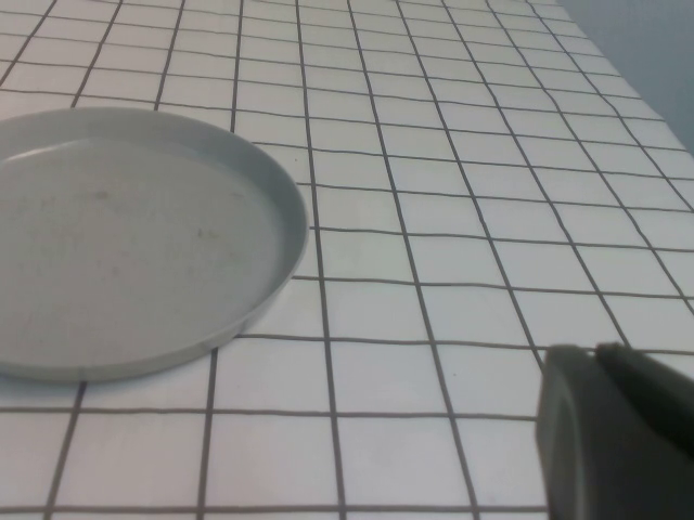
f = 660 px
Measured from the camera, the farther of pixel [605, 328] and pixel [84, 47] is pixel [84, 47].
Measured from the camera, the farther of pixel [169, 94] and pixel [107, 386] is pixel [169, 94].
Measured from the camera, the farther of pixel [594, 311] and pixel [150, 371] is pixel [594, 311].
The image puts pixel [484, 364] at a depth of 293 millimetres.
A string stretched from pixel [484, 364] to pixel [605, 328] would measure 72 millimetres.
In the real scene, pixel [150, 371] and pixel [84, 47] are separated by 313 millimetres, point to point.
